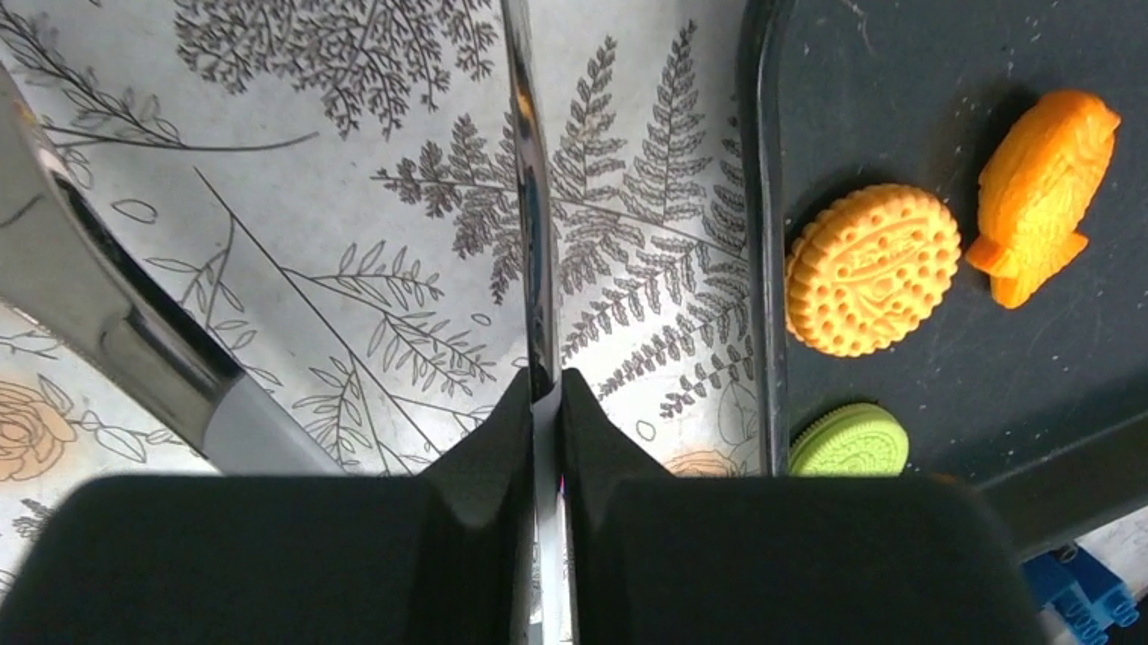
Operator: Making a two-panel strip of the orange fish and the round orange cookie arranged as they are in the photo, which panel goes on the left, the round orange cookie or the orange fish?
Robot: the round orange cookie
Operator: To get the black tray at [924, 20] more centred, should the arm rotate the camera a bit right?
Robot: yes
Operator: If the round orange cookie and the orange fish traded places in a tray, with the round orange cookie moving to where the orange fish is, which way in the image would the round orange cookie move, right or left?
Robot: right
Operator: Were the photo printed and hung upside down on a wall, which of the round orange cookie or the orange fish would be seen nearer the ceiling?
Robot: the round orange cookie
